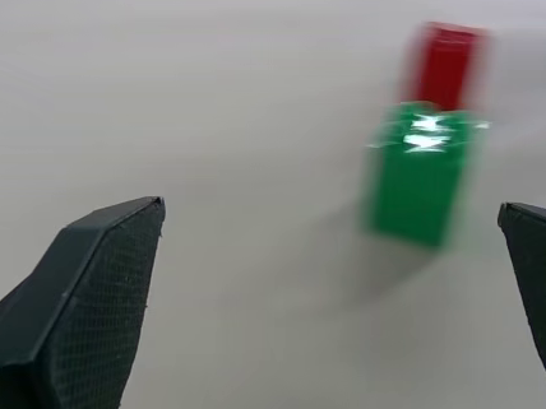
Find the depth of pixel x=58, y=255. No need to be exact. -> Around 0.07 metres.
distance camera pixel x=106, y=367
No need to be exact. -> Around 0.07 metres.
In this picture, how far from the camera is pixel x=466, y=149? No need to be exact. -> Around 0.17 metres.
Checking: how far is pixel x=106, y=367 from pixel x=58, y=255? No need to be exact. -> Around 0.02 metres.
Judging from the image, how far is pixel x=440, y=209 from pixel x=537, y=219? No need to be exact. -> Around 0.09 metres.
depth of pixel x=73, y=266
No need to be exact. -> Around 0.07 metres.
